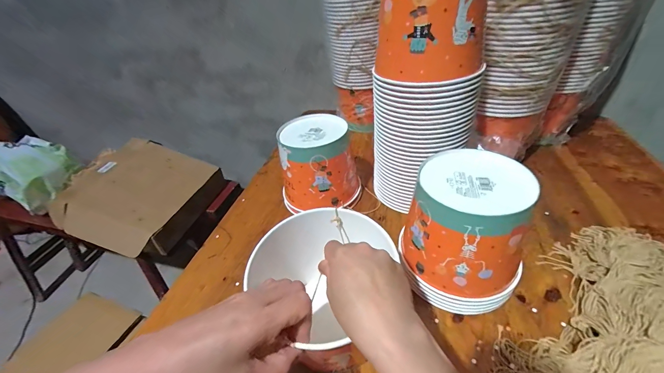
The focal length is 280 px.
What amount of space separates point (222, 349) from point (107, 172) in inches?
37.40

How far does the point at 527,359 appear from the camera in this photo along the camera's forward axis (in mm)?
321

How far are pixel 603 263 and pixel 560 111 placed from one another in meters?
0.357

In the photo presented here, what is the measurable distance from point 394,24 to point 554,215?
42.2cm

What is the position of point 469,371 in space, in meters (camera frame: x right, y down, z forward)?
(0.161, 0.216, 0.331)

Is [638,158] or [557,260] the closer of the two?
[557,260]

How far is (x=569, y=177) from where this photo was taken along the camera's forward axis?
1.861 ft

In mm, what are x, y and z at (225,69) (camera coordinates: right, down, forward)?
(-483, -529, 1285)

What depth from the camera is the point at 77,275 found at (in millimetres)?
1426

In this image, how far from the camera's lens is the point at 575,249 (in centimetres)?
43.4

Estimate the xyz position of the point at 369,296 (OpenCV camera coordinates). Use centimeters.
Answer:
(3.0, 8.8, 22.7)

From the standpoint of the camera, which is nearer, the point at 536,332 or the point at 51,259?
the point at 536,332

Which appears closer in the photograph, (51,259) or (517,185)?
(517,185)

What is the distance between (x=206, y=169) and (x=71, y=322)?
2.054 ft

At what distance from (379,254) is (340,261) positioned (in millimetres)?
38

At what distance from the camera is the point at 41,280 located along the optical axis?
1.324m

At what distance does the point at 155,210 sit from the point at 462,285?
1139mm

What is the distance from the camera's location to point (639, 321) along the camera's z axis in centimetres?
30.8

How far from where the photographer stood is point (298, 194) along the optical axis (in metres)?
0.530

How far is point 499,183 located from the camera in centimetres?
34.1

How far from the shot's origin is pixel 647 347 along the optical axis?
0.923 ft

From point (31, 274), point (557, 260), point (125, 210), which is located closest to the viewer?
point (557, 260)

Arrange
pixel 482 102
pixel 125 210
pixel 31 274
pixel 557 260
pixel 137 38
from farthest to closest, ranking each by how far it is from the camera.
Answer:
1. pixel 31 274
2. pixel 125 210
3. pixel 137 38
4. pixel 482 102
5. pixel 557 260
